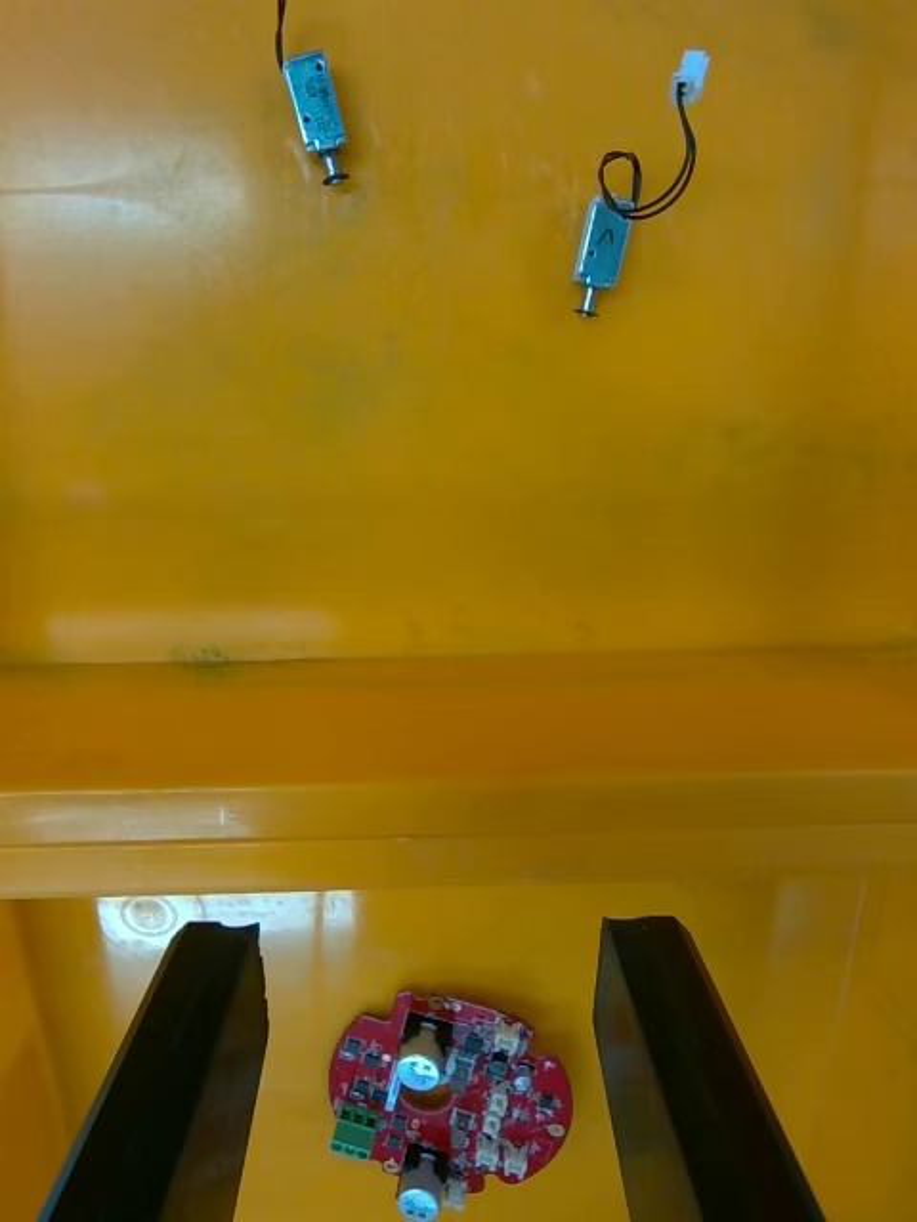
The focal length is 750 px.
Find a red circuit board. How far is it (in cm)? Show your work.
Position in the image: (363, 1062)
Edges: (331, 1062), (570, 1122)
Apparent span = √((570 - 331)² + (1122 - 1062)²) = 246 px
Real span ≈ 9.1 cm
Depth = focal length · real span / apparent span = 750 · 9.1 / 246 = 27.7 cm
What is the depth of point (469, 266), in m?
0.20
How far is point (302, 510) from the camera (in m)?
0.22
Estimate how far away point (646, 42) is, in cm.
18.5
